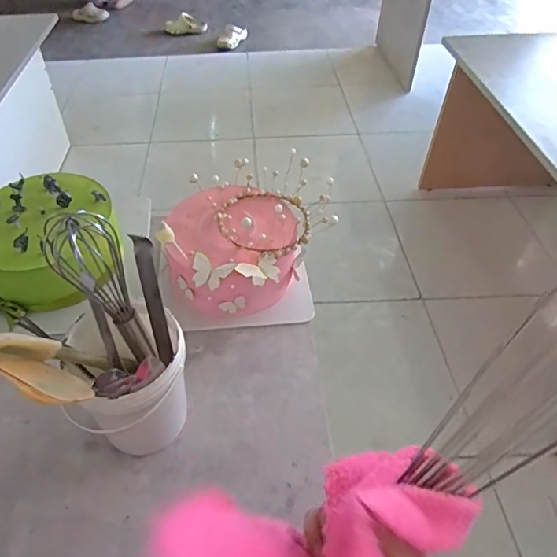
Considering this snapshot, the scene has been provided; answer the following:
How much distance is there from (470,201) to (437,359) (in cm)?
55.2

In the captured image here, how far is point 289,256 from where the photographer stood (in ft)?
1.96

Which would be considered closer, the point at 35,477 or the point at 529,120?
the point at 35,477

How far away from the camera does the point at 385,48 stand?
214.0 cm

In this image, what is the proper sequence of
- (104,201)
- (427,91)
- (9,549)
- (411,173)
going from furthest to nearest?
(427,91)
(411,173)
(104,201)
(9,549)

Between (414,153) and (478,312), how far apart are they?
70.2 cm

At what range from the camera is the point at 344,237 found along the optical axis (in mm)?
1424

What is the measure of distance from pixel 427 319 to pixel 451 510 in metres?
0.96

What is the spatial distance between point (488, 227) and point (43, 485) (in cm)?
134.5

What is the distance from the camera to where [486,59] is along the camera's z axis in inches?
45.46

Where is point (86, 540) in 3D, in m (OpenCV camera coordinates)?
(-0.185, 0.247, 0.449)

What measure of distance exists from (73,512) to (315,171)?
4.549ft

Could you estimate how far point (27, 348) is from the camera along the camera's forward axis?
0.33 m

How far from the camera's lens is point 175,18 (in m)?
2.45

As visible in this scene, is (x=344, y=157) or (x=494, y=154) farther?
(x=344, y=157)

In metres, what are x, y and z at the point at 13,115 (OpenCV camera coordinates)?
(-0.680, -0.422, 1.111)

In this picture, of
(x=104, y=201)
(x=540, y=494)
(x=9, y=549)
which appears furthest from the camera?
(x=540, y=494)

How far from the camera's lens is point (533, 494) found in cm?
93.0

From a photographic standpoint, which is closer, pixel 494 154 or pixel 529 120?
pixel 529 120

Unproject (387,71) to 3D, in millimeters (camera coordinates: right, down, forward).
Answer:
(505, -989, 2194)

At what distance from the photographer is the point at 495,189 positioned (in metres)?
1.43

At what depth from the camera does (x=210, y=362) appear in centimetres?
57.8

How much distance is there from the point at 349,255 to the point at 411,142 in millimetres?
595
